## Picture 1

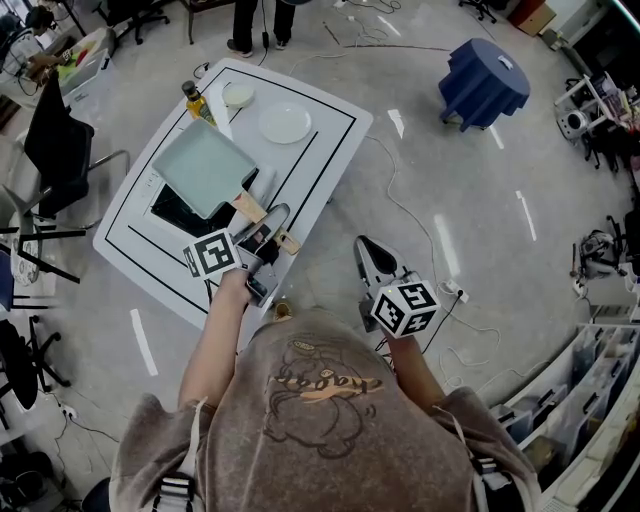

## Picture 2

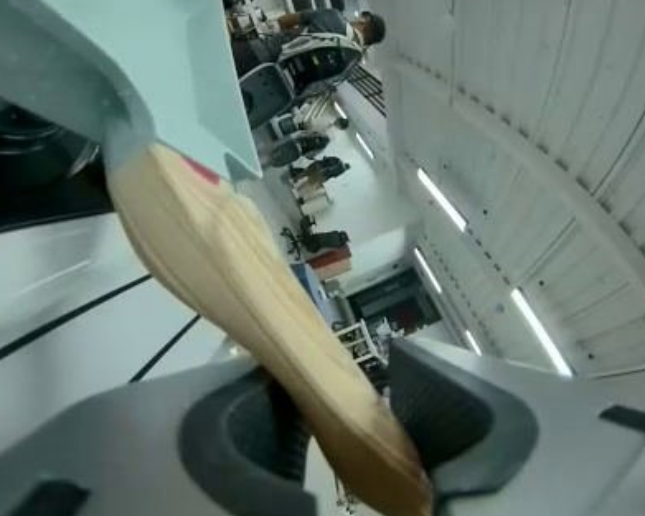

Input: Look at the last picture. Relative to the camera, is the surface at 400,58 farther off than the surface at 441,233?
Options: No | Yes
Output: No
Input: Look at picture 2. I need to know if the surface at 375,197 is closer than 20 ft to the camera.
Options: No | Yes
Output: Yes
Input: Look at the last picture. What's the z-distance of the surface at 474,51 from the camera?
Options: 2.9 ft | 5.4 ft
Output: 5.4 ft
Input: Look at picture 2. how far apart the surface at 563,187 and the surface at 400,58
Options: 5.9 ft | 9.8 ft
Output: 9.8 ft
